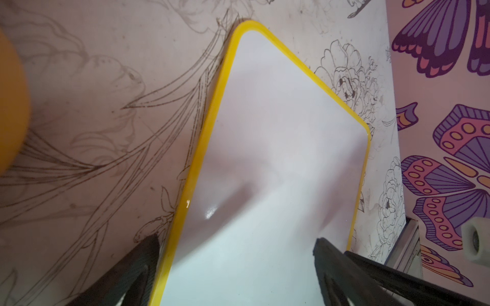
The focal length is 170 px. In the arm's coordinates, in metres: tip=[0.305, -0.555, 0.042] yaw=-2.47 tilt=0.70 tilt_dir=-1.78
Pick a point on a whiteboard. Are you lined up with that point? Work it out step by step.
Whiteboard: pixel (274, 183)
Going straight down, the gripper lands at: (219, 230)
Offset right in the image ≈ 0.047 m
Offset up in the image ≈ 0.024 m
Image right, in the arm's axes = (cos(yaw), sin(yaw)) = (cos(-2.47), sin(-2.47)) = (-0.783, -0.622)
Image up, in the arm's axes = (-sin(yaw), cos(yaw)) = (0.622, -0.783)
Move = offset right × image right + offset up × image up = 0.047 × (-0.783, -0.622) + 0.024 × (0.622, -0.783) = (-0.022, -0.048) m
Target = tip + move = (0.305, -0.555) + (-0.022, -0.048) = (0.283, -0.603) m
Distance to move = √((-0.022)² + (-0.048)²) = 0.053 m
Lined up (within 0.02 m)? 0.053 ≥ 0.02, so no
